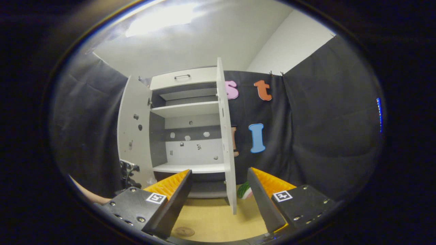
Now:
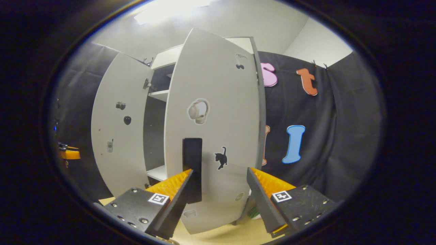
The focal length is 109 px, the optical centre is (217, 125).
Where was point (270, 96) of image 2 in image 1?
[233, 106]
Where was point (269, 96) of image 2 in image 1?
[233, 106]
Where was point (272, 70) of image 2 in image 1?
[235, 86]
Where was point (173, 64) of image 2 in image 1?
[168, 87]
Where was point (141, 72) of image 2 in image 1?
[145, 92]
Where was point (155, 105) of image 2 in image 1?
[154, 118]
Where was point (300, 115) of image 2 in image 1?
[257, 116]
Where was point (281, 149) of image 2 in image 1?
[247, 142]
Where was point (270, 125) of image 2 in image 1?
[235, 126]
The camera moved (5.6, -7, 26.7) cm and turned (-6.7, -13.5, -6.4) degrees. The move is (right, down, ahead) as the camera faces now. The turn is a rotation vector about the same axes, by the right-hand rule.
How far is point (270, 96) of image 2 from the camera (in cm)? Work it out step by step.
In image 1: (233, 106)
Lens distortion: too large to triangulate
Estimated depth ≈ 62.8 cm
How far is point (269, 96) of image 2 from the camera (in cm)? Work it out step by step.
In image 1: (233, 106)
Lens distortion: too large to triangulate
Estimated depth ≈ 62.9 cm
